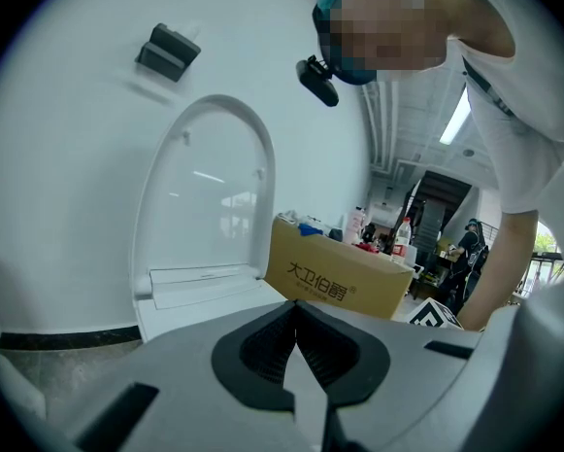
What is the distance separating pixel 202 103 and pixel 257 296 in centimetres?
53.4

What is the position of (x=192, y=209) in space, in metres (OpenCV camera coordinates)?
(-0.222, -0.042, 0.335)

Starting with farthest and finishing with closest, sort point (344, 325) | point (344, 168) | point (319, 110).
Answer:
point (344, 168)
point (319, 110)
point (344, 325)

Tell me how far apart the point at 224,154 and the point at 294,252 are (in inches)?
23.27

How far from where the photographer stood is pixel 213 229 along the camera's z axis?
387 mm

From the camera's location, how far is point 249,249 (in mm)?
496

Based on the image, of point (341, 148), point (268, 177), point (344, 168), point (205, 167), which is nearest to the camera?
point (205, 167)

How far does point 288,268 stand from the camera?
80.8 cm

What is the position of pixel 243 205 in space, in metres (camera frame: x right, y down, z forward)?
(-0.122, -0.064, 0.454)

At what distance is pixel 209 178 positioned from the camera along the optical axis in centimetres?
35.6

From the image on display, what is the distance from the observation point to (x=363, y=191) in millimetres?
3089

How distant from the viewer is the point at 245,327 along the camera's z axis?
0.226ft

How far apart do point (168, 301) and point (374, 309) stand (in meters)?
0.74

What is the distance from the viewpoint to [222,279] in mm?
382

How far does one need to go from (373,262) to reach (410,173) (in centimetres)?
381.3

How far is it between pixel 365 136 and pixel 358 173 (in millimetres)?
659

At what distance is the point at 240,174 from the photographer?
1.405 feet

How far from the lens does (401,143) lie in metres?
2.23

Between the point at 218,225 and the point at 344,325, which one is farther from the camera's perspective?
the point at 218,225

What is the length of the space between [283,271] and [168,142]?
77.1cm

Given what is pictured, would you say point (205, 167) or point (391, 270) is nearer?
point (205, 167)

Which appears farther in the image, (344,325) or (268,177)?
(268,177)

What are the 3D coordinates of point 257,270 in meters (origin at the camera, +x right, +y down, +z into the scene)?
(-0.085, 0.155, 0.493)
